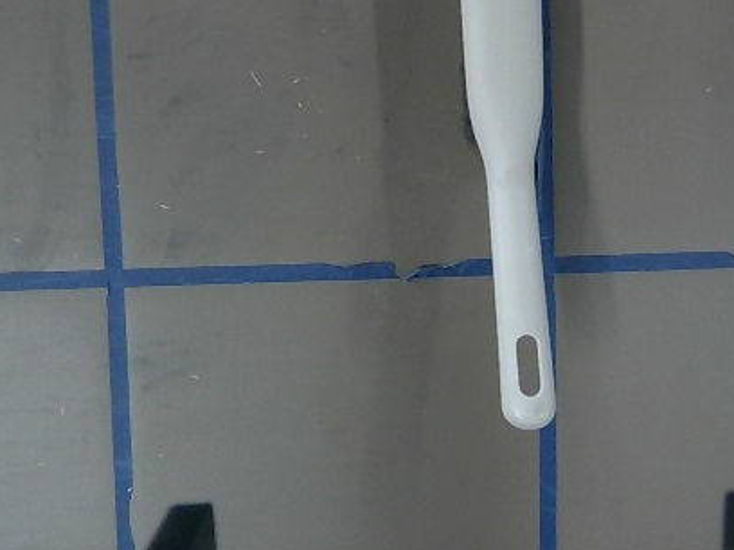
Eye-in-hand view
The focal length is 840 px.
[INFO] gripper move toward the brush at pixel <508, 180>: right: 3.7 cm, up: 5.0 cm, forward: 25.0 cm
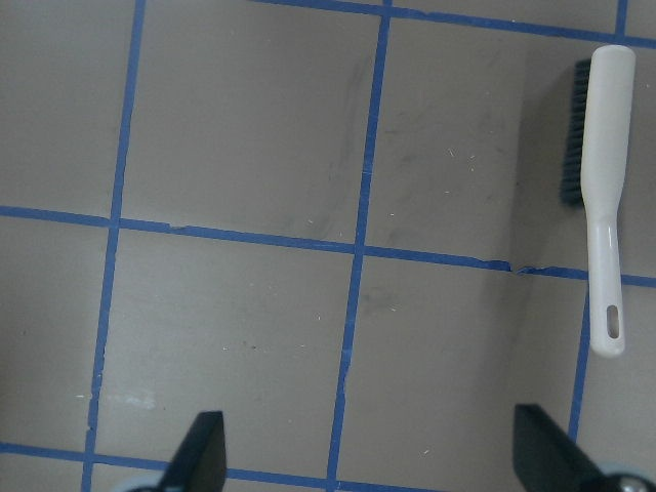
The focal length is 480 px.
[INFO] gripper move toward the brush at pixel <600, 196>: right: 22.5 cm, up: 7.6 cm, forward: 27.3 cm
